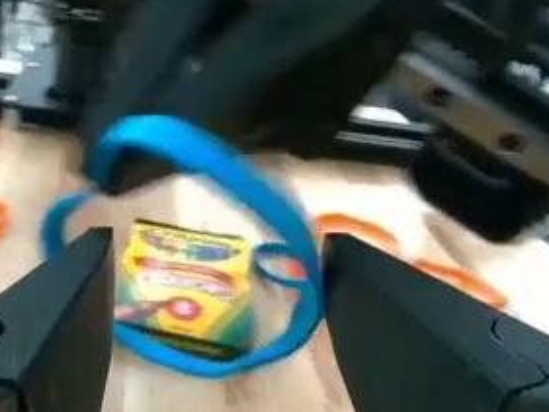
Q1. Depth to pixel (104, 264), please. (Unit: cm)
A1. about 9.0 centimetres

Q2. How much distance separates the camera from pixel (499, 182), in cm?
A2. about 18.4 centimetres

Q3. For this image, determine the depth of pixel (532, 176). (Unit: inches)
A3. about 6.8 inches

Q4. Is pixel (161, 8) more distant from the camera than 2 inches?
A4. yes

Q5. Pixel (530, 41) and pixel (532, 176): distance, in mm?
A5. about 34 millimetres

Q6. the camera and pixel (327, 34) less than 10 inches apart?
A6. yes

